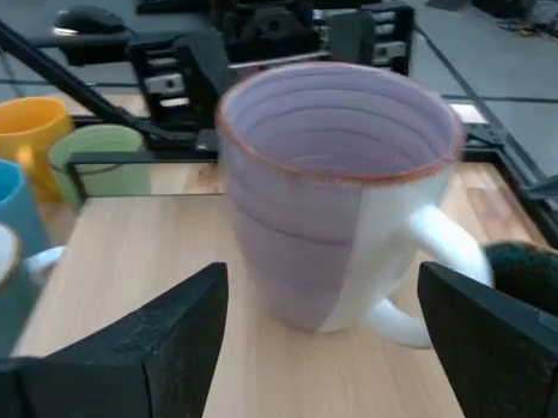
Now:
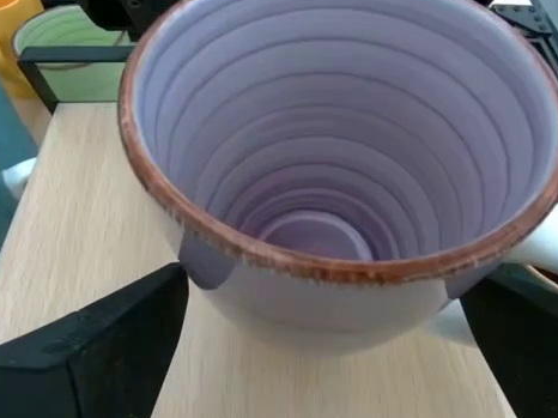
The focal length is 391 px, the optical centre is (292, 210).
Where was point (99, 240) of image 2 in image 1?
[119, 307]
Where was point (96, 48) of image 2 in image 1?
[125, 153]
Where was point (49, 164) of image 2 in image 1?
[79, 245]
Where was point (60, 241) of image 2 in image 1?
[84, 308]
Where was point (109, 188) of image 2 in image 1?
[130, 264]
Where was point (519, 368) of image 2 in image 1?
on the gripper
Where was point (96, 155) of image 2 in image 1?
[119, 237]
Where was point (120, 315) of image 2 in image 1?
on the gripper
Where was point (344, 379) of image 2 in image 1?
out of view
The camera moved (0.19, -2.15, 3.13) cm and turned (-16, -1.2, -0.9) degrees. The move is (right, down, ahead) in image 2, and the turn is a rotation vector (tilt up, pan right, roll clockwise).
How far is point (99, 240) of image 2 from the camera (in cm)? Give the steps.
Same point in image 1: (119, 307)
Lens distortion: small
Corrected for the turn = (119, 307) rotated by (16, 1.2, 0.9) degrees = (133, 193)
Disparity in y = 193 − 240 = -47 px
Pixels from centre = 193 − 210 = -17 px
Depth = (focal length × move down − pixels from centre × move ahead) ÷ disparity = (391 × (-2.15) − (-17) × 3.13) ÷ (-47) = (-840.65 − (-53.21)) ÷ (-47) = -787.44 ÷ (-47) = 16.8 cm
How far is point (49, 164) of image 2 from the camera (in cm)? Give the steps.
Same point in image 1: (79, 245)
Lens distortion: small
Corrected for the turn = (79, 245) rotated by (16, 1.2, 0.9) degrees = (87, 132)
Disparity in x = 87 − 49 = 38 px
Pixels from centre = 87 − 292 = -205 px
Depth = (focal length × move right − pixels from centre × move ahead) ÷ disparity = (391 × 0.19 − (-205) × 3.13) ÷ 38 = (74.29 − (-641.65)) ÷ 38 = 715.94 ÷ 38 = 18.8 cm
